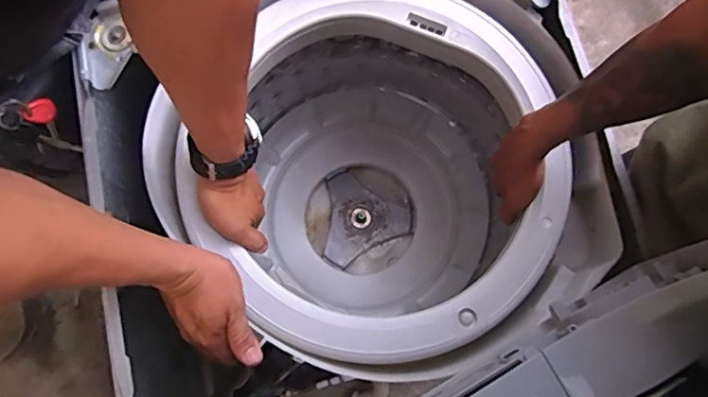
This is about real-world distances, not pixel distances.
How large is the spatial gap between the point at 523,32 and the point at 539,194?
198mm

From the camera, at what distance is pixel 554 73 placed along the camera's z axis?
24.91 inches

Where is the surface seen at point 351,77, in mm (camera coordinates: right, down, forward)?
(-4, -212, 953)

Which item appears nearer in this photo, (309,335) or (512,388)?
(512,388)

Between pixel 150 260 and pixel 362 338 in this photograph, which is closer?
pixel 150 260

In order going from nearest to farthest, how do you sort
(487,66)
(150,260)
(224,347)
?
1. (150,260)
2. (224,347)
3. (487,66)

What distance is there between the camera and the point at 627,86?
451 mm

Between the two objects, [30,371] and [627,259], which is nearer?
[627,259]

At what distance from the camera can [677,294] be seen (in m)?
0.362

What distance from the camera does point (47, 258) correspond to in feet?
1.254

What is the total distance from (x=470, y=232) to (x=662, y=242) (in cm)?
48.7

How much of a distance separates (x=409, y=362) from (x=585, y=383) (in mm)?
210

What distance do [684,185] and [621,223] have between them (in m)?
0.122

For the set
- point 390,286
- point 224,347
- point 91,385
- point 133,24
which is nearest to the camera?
point 133,24

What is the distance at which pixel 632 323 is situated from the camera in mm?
387

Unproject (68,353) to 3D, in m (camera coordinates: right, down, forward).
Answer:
(-0.625, 0.336, 1.239)

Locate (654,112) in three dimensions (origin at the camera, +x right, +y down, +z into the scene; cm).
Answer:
(25.3, -7.3, 45.8)

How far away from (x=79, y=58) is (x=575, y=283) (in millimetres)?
567

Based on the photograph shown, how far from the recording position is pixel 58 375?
1240mm

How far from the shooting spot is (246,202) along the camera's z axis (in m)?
0.573

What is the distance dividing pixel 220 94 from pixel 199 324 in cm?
22.3

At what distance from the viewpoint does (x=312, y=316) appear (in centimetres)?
56.7

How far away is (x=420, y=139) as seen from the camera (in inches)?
41.15
